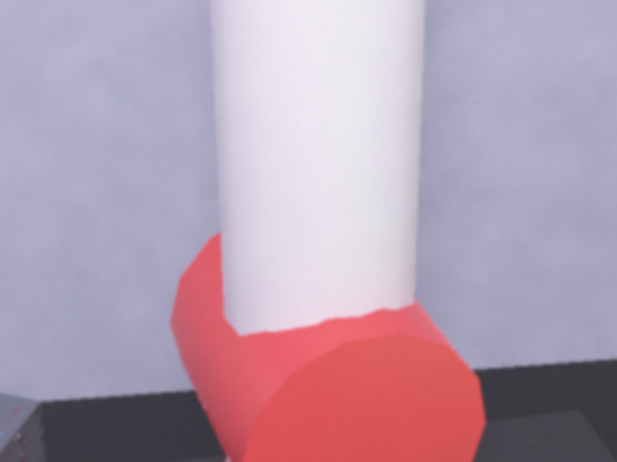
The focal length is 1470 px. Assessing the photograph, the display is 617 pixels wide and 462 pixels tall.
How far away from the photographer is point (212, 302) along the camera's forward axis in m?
0.560

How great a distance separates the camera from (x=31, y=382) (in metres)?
1.071

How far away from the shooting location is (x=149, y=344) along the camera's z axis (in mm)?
1074

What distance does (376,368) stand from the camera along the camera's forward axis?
1.676ft

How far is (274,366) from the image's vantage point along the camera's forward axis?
20.03 inches
